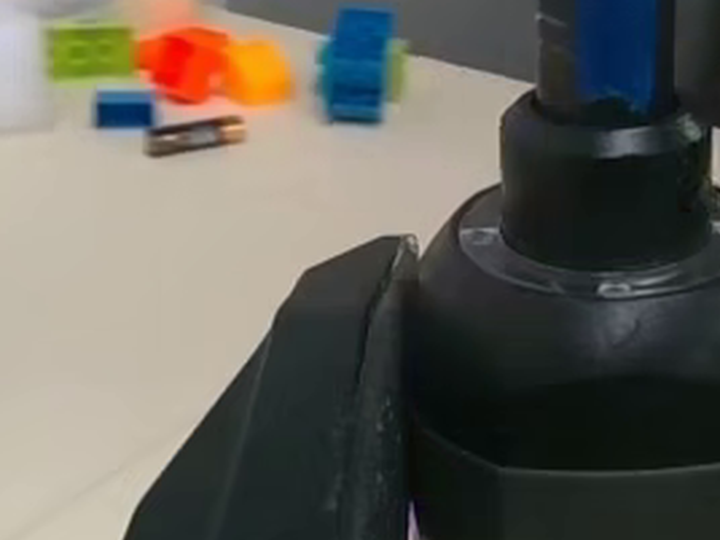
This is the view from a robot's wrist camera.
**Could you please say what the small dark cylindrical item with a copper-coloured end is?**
A battery

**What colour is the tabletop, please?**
The tabletop is a pale cream or beige colour.

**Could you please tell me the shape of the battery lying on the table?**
A cylinder

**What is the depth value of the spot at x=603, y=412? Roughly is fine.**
about 8 cm

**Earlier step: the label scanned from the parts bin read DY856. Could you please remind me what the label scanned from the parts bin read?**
The label scanned from the parts bin read DY856.

